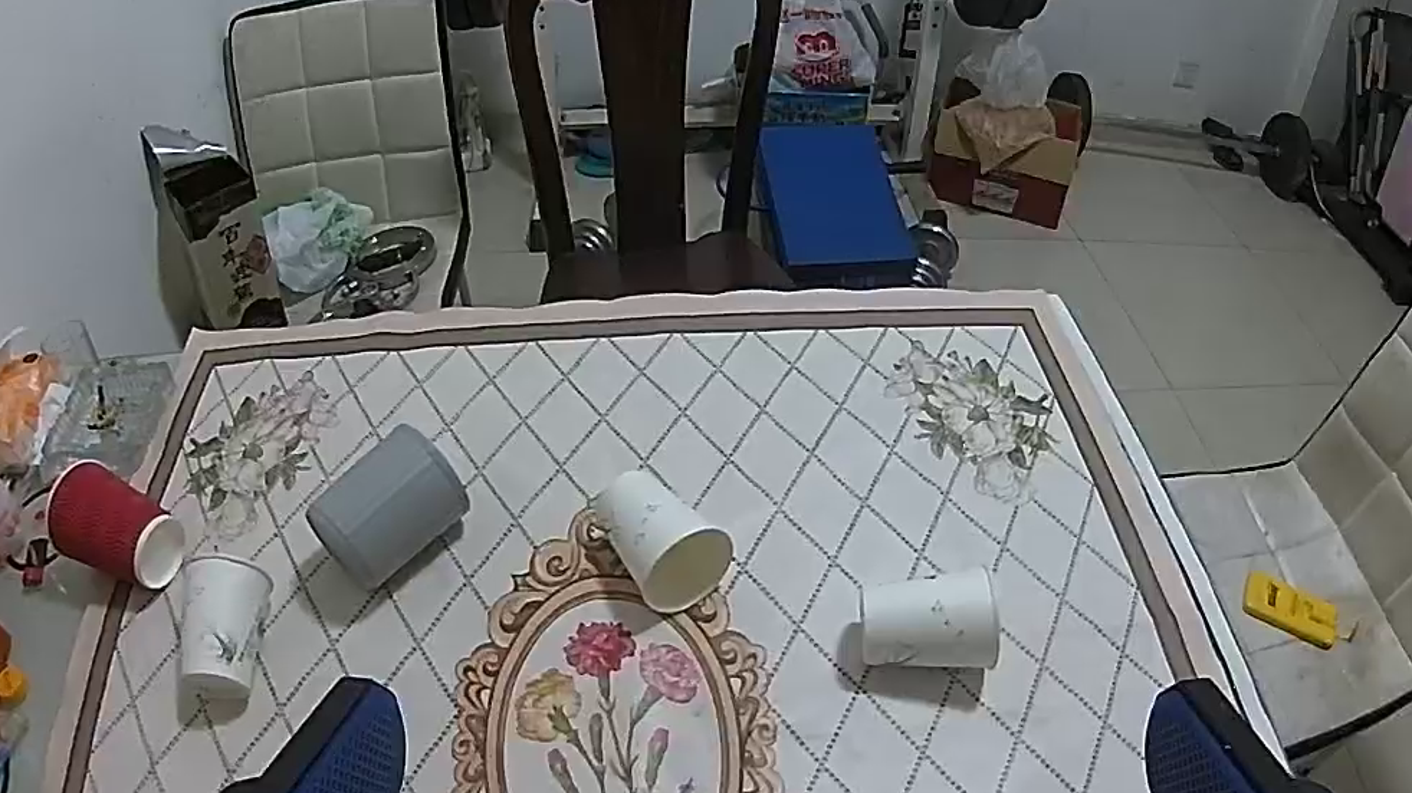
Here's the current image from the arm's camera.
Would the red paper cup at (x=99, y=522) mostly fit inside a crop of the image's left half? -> yes
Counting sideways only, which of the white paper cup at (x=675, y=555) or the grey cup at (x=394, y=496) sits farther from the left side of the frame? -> the white paper cup
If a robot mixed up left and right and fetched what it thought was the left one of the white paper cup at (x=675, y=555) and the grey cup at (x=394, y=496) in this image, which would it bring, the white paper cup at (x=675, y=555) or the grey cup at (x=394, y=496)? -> the white paper cup
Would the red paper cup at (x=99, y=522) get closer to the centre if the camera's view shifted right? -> no
